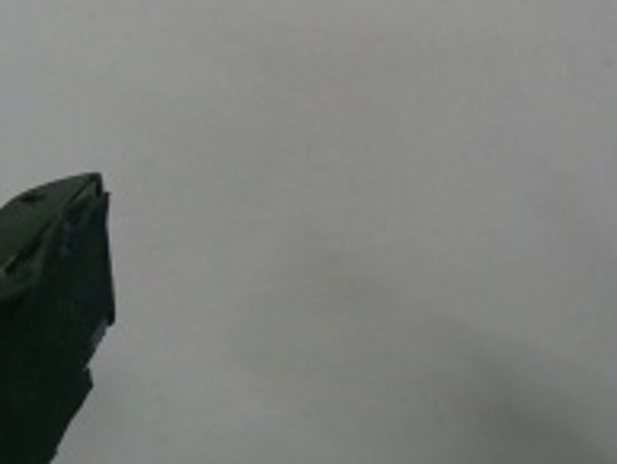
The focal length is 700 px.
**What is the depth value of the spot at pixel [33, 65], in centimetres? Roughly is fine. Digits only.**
16

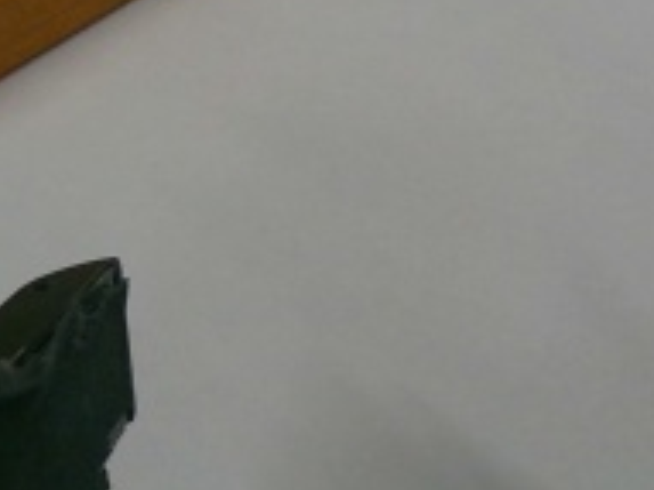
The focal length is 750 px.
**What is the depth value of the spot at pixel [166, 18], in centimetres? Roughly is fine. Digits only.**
20

